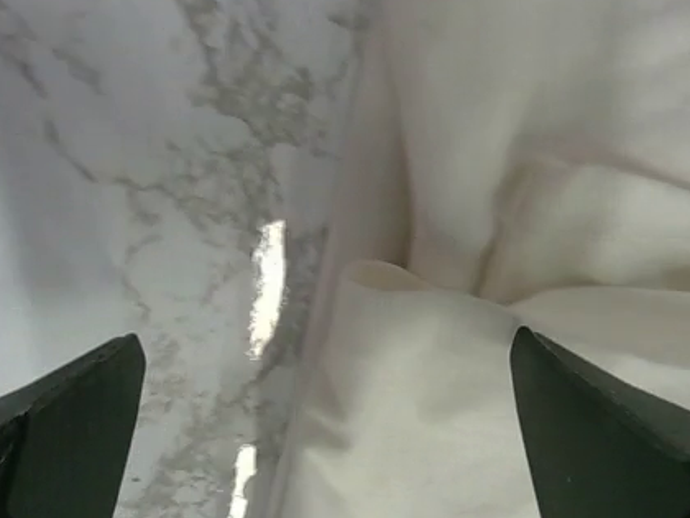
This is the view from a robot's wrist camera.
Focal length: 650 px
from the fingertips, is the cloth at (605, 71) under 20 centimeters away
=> yes
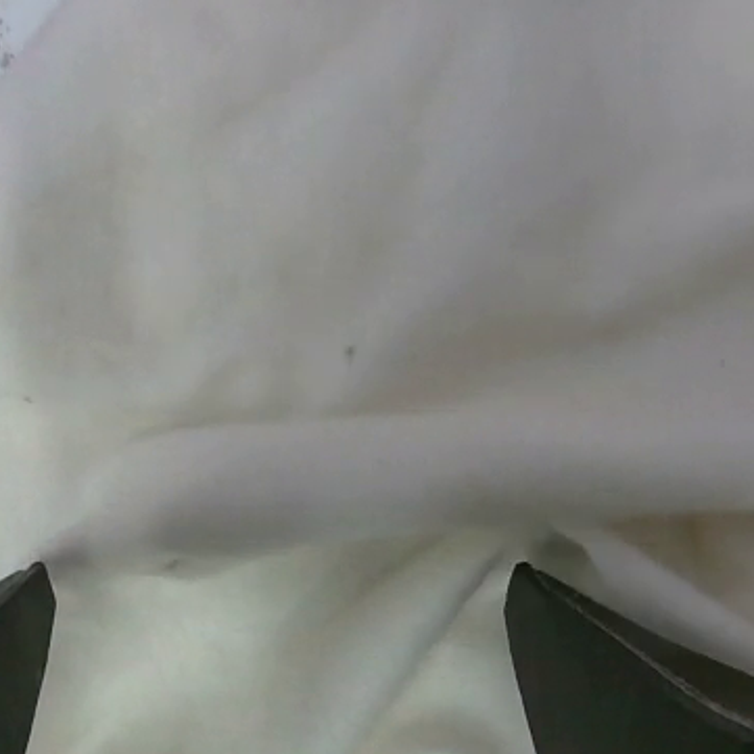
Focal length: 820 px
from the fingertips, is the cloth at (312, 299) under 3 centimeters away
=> no
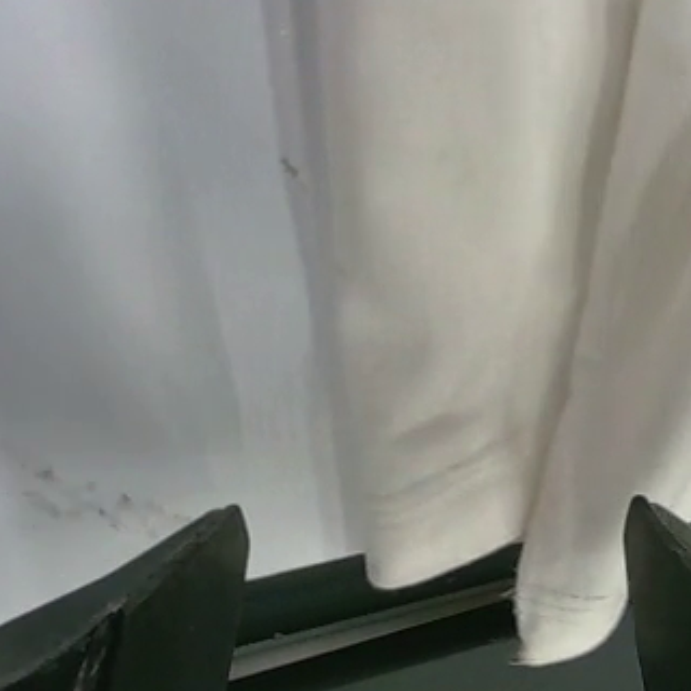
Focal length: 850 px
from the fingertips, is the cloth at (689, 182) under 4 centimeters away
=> no
